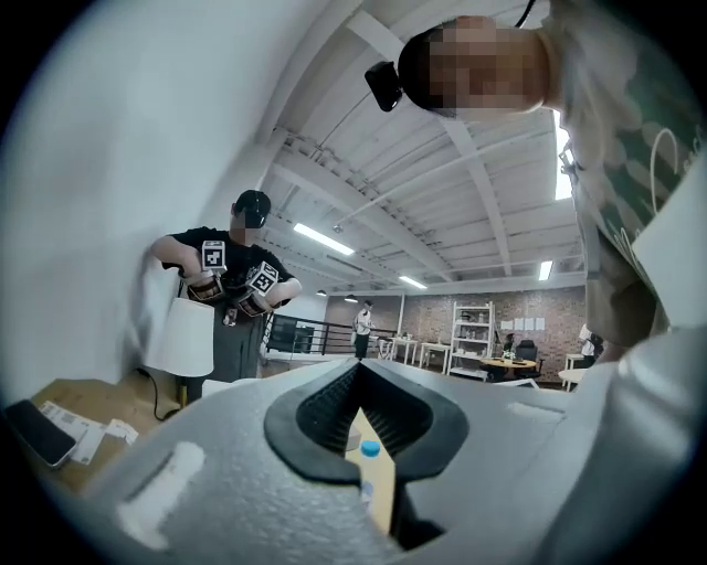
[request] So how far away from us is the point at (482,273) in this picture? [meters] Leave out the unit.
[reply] 4.039
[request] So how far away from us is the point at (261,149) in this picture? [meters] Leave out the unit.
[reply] 1.228
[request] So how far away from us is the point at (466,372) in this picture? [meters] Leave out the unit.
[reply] 3.403
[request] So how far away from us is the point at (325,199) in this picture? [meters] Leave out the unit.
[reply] 2.062
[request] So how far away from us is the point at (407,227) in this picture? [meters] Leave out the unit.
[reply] 3.007
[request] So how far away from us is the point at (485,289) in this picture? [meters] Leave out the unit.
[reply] 3.960
